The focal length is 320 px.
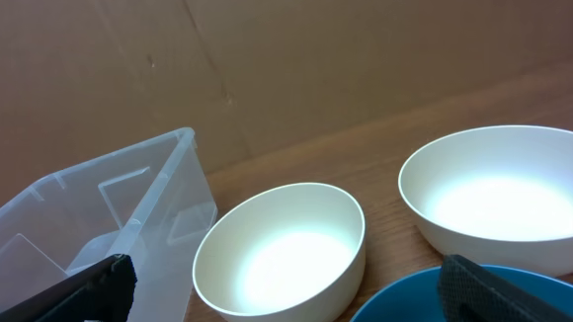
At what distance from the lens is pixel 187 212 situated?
38.4cm

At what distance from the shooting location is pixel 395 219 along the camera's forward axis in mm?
362

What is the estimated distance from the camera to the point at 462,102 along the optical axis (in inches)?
21.82

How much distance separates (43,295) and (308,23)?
55.4cm

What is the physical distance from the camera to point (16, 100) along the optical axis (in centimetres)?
59.1

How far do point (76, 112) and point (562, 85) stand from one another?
837 mm

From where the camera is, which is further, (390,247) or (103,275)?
(390,247)

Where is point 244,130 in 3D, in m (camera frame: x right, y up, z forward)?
(-0.083, 0.059, 0.630)

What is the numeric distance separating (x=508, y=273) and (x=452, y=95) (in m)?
0.463

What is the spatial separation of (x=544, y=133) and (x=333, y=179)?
0.251 meters

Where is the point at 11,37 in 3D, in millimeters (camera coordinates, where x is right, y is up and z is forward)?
(-478, 215, 541)

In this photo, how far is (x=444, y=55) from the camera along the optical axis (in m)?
0.572

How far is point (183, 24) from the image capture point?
540 mm

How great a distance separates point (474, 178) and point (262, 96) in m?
0.380

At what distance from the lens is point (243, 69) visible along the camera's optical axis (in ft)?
1.897

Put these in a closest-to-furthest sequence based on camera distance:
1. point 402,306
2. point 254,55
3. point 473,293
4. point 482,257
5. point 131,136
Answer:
point 473,293, point 402,306, point 482,257, point 254,55, point 131,136

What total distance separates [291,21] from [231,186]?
0.303 meters

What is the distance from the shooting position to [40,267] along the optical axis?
0.447 meters

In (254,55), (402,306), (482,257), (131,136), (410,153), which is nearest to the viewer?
(402,306)

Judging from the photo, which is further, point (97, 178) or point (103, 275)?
point (97, 178)

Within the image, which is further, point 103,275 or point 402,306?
point 402,306

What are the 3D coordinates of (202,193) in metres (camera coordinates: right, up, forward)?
(-0.116, -0.044, 0.437)

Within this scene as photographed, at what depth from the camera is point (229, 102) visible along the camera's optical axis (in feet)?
1.982
